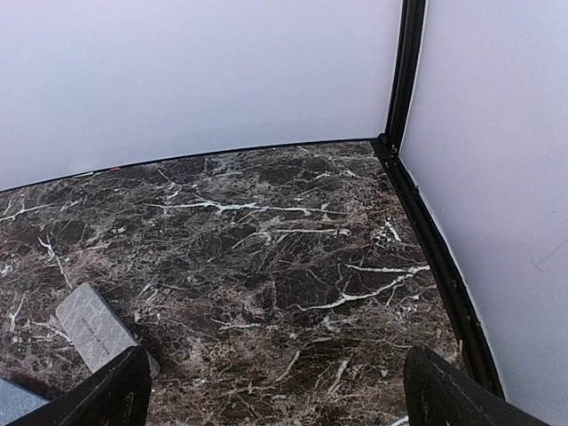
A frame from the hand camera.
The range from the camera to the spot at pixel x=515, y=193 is 27.1 cm.
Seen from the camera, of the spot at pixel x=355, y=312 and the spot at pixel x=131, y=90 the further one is the spot at pixel x=131, y=90.
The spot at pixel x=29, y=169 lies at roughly 55.5 cm from the camera.
